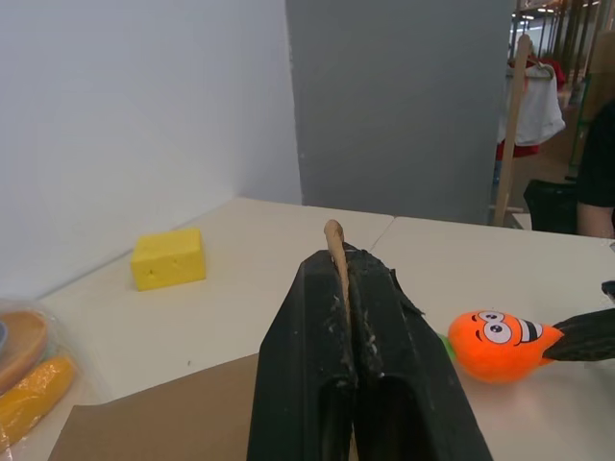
Find the distance between the carrot near (x=501, y=343) and the camera. In centimetres, please.
29.9
Can you tell how far the spot at (x=61, y=293) is from the camera (centimetres)?
55.8
farther from camera: the spot at (x=383, y=326) or the spot at (x=202, y=278)?
spot at (x=202, y=278)
In this picture, how far from the camera is the spot at (x=398, y=327) (centimetres)?
6.4
